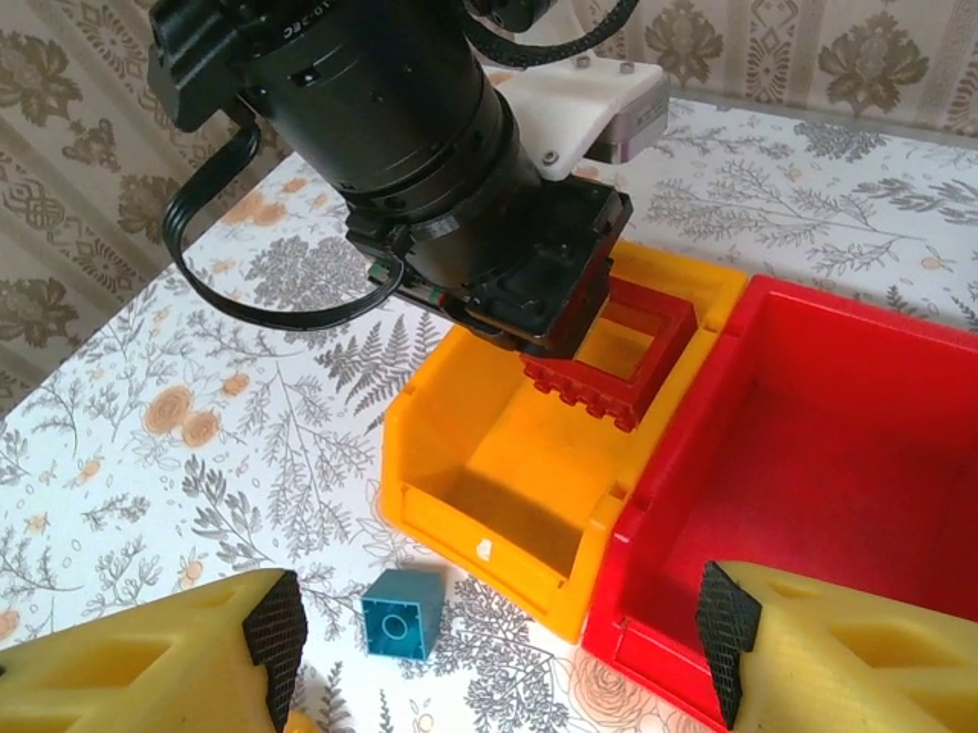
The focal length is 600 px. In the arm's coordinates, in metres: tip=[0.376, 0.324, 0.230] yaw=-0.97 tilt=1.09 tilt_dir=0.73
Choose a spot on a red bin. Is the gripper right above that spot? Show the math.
Red bin: pixel (856, 451)
Spot straight below the gripper: (624, 724)
Offset right in the picture ≈ 0.130 m
Offset up in the picture ≈ 0.111 m
Picture right, in the arm's axes = (cos(yaw), sin(yaw)) = (cos(-0.97), sin(-0.97)) = (0.565, -0.825)
Picture up, in the arm's axes = (-sin(yaw), cos(yaw)) = (0.825, 0.565)
Move = offset right × picture right + offset up × picture up = 0.130 × (0.565, -0.825) + 0.111 × (0.825, 0.565) = (0.165, -0.045) m
Target = tip + move = (0.376, 0.324) + (0.165, -0.045) = (0.541, 0.279) m
Distance to move = √(0.165² + (-0.045)²) = 0.171 m
Lined up (within 0.02 m)? 0.171 ≥ 0.02, so no
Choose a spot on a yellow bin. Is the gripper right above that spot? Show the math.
Yellow bin: pixel (420, 439)
Spot straight below the gripper: (624, 724)
Offset right in the picture ≈ -0.079 m
Offset up in the picture ≈ 0.124 m
Picture right, in the arm's axes = (cos(yaw), sin(yaw)) = (cos(-0.97), sin(-0.97)) = (0.565, -0.825)
Picture up, in the arm's axes = (-sin(yaw), cos(yaw)) = (0.825, 0.565)
Move = offset right × picture right + offset up × picture up = -0.079 × (0.565, -0.825) + 0.124 × (0.825, 0.565) = (0.058, 0.135) m
Target = tip + move = (0.376, 0.324) + (0.058, 0.135) = (0.434, 0.459) m
Distance to move = √(0.058² + 0.135²) = 0.147 m
Lined up (within 0.02 m)? 0.147 ≥ 0.02, so no
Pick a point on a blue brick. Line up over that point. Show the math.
Blue brick: pixel (402, 614)
Spot straight below the gripper: (624, 724)
Offset right in the picture ≈ -0.097 m
Offset up in the picture ≈ 0.050 m
Picture right, in the arm's axes = (cos(yaw), sin(yaw)) = (cos(-0.97), sin(-0.97)) = (0.565, -0.825)
Picture up, in the arm's axes = (-sin(yaw), cos(yaw)) = (0.825, 0.565)
Move = offset right × picture right + offset up × picture up = -0.097 × (0.565, -0.825) + 0.050 × (0.825, 0.565) = (-0.014, 0.108) m
Target = tip + move = (0.376, 0.324) + (-0.014, 0.108) = (0.362, 0.432) m
Distance to move = √((-0.014)² + 0.108²) = 0.109 m
Lined up already (within 0.02 m)? 0.109 ≥ 0.02, so no
